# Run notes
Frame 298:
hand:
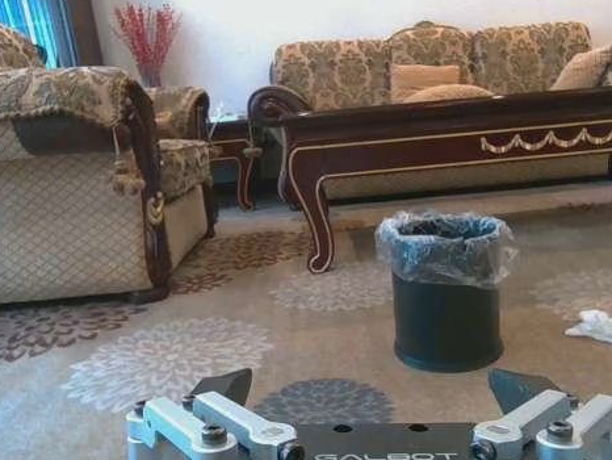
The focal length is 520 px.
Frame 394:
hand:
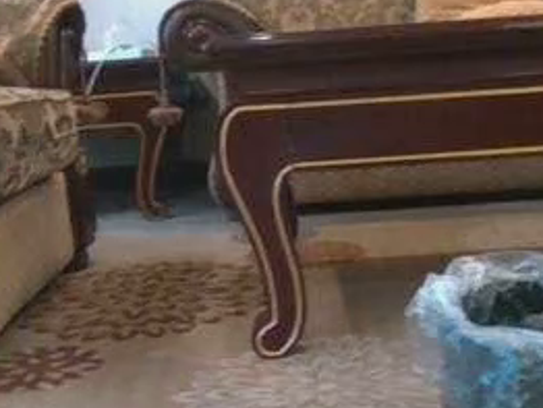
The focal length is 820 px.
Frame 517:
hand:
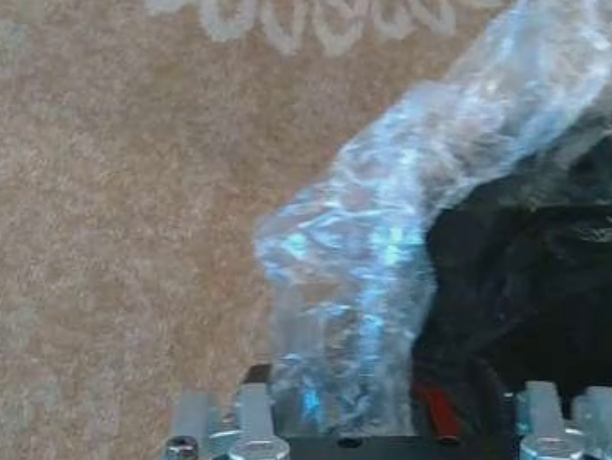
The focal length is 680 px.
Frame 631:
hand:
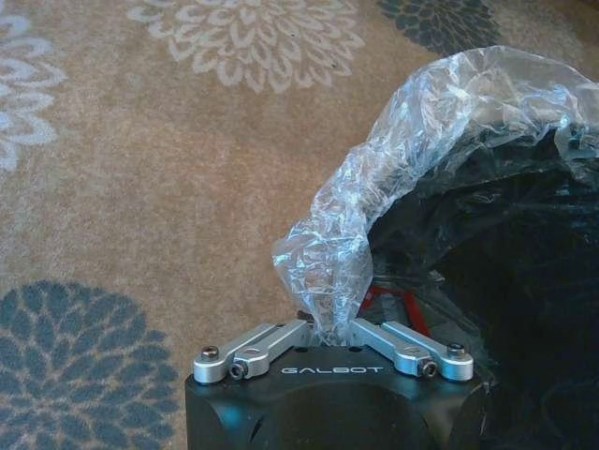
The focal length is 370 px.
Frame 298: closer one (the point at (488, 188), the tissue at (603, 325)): tissue at (603, 325)
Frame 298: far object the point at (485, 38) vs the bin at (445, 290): point at (485, 38)
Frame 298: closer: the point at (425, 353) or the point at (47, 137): point at (425, 353)
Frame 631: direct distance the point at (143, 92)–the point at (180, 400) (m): 0.424
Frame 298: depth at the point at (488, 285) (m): 0.948
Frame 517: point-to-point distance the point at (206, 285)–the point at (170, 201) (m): 0.061
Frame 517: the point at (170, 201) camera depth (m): 0.442
